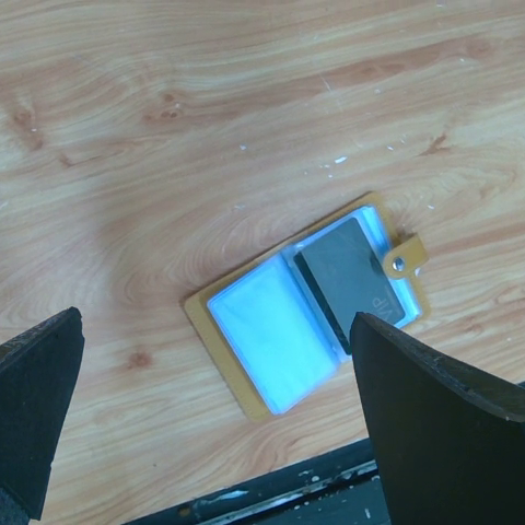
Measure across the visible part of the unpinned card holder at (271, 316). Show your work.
True size ≈ 16.6 cm
Edges: (217, 366), (420, 243)
Size in pixels = sqrt((420 - 217)^2 + (366 - 243)^2) = 237 px
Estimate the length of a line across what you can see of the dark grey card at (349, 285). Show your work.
True size ≈ 5.2 cm
Edges: (318, 303), (381, 267)
Size in pixels = sqrt((381 - 318)^2 + (303 - 267)^2) = 73 px
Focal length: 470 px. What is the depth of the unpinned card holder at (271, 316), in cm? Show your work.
Depth = focal length * true size / size in pixels = 470 * 16.6 / 237 = 32.9 cm
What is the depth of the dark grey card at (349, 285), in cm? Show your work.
Depth = focal length * true size / size in pixels = 470 * 5.2 / 73 = 33.5 cm
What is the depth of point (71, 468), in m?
0.331
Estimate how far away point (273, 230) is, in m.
0.331
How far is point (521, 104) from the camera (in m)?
0.348
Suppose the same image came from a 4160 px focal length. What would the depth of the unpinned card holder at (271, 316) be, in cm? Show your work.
Depth = focal length * true size / size in pixels = 4160 * 16.6 / 237 = 291.4 cm
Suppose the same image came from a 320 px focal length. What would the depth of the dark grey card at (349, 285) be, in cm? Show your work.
Depth = focal length * true size / size in pixels = 320 * 5.2 / 73 = 22.8 cm
